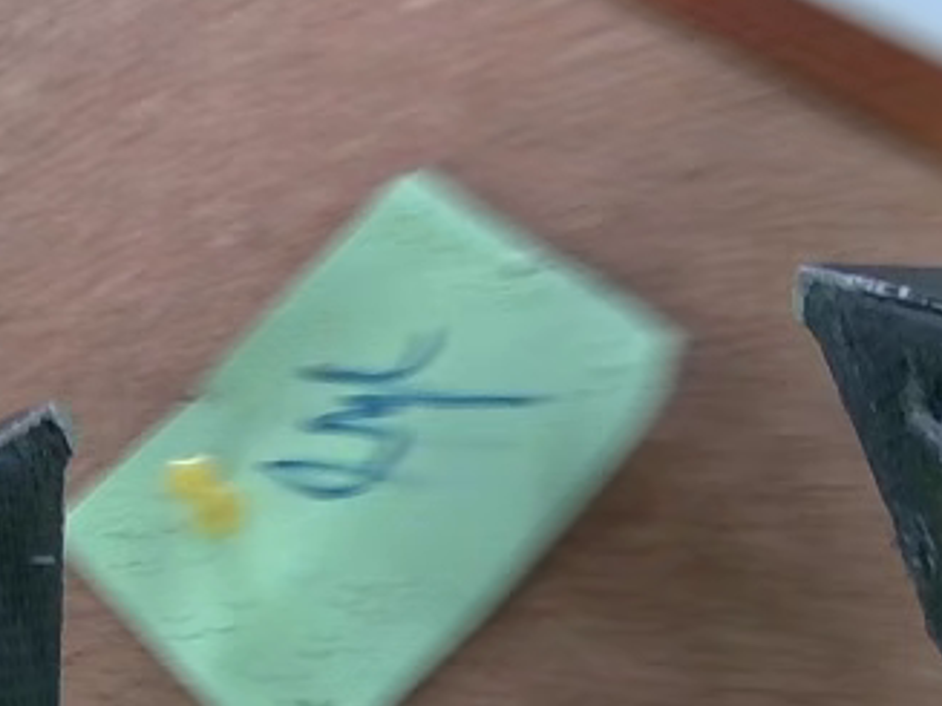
Viewed from the camera, which direction does the pushpin move if it trades places with the green note: left or right?
Answer: right
Is the pushpin the wrong answer to 'which is more to the left in this image, the pushpin or the green note?'
Answer: no
